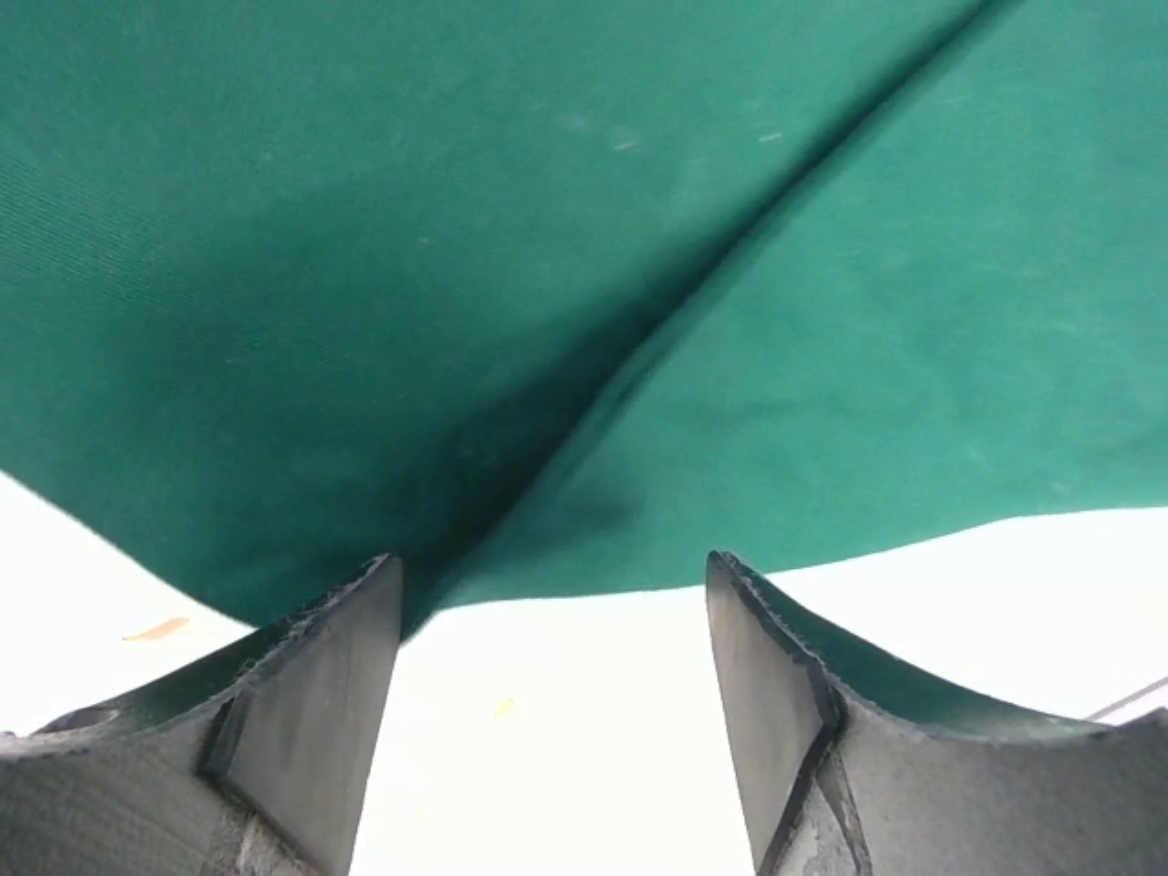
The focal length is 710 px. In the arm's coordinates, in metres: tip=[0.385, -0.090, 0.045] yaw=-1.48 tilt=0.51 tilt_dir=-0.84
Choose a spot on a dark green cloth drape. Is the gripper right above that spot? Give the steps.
Dark green cloth drape: pixel (338, 254)
Spot straight below the gripper: (507, 484)
Gap right in the image: about -0.030 m
Gap up in the image: about 0.060 m
Image right, in the arm's axes = (cos(yaw), sin(yaw)) = (cos(-1.48), sin(-1.48)) = (0.091, -0.996)
Image up, in the arm's axes = (-sin(yaw), cos(yaw)) = (0.996, 0.091)
Move = gap right * image right + gap up * image up = -0.030 * (0.091, -0.996) + 0.060 * (0.996, 0.091) = (0.057, 0.035) m
New position = tip + move = (0.385, -0.090) + (0.057, 0.035) = (0.442, -0.055) m
Length of the move = sqrt(0.057^2 + 0.035^2) = 0.067 m
Lined up (within 0.02 m)? 0.067 >= 0.02, so no
